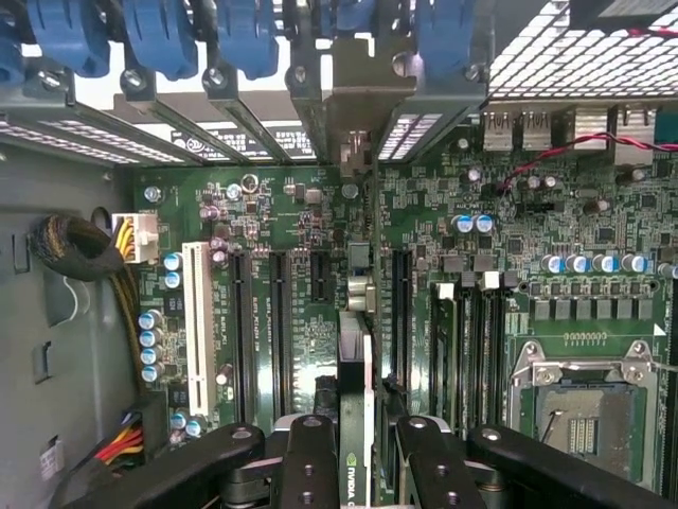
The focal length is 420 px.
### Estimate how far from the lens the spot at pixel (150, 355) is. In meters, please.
I'd say 0.210 m.

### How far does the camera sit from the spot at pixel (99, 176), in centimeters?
The camera is 19.4 cm from the spot at pixel (99, 176).

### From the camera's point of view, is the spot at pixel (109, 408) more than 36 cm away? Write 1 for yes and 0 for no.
0

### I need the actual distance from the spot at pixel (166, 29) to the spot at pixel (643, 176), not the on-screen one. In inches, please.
~8.2 in

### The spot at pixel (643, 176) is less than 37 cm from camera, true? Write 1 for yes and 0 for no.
1

